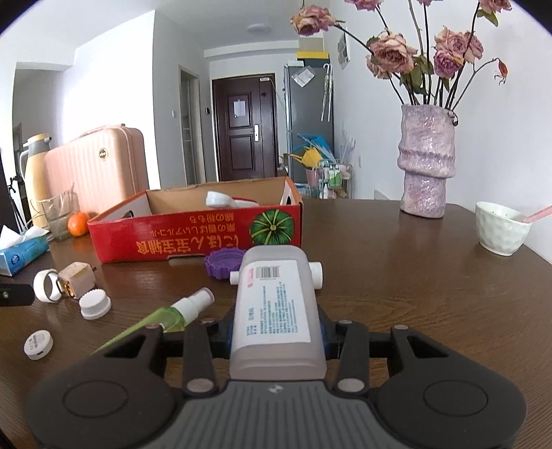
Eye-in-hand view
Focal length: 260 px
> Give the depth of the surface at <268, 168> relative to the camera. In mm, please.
4639 mm
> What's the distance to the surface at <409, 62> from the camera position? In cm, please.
27.2 cm
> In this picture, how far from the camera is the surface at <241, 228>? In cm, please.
33.0 cm
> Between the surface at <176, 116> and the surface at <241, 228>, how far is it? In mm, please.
3360 mm
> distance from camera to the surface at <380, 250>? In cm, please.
35.1 cm
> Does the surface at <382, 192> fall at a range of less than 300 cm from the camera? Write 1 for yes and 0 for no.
1
